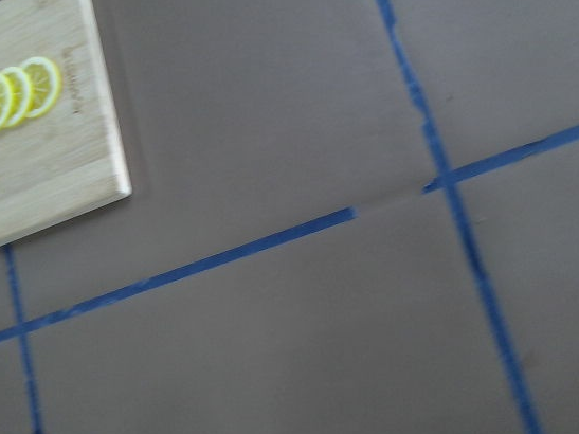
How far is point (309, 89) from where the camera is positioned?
0.406 metres

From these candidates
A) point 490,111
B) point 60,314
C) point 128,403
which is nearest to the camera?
point 490,111

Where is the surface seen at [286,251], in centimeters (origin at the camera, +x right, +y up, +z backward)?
(-0.3, -2.8, -39.2)

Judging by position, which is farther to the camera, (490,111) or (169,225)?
(169,225)

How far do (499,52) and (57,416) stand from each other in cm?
47.4

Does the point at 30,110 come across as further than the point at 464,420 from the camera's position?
Yes

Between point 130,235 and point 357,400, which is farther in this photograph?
point 130,235

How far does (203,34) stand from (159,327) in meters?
0.262

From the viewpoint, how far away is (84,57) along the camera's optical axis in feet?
1.480

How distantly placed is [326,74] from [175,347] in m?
0.259

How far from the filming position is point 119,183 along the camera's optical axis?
1.392 ft

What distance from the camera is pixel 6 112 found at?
0.454 metres

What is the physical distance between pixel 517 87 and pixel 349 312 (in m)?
0.207

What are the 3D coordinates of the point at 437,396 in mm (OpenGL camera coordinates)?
(106, -128, -349)

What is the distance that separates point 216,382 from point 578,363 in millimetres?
263

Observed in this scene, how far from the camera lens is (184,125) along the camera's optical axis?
0.433 metres

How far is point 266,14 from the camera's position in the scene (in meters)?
0.426

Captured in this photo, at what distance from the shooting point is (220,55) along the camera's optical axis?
432 millimetres

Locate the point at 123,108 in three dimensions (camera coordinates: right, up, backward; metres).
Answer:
(-0.154, 0.101, -0.452)

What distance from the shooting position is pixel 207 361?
15.63 inches

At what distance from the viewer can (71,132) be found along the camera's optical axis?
17.46 inches

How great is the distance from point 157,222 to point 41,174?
12.2 centimetres

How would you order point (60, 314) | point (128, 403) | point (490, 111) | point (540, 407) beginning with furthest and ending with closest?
1. point (60, 314)
2. point (128, 403)
3. point (490, 111)
4. point (540, 407)
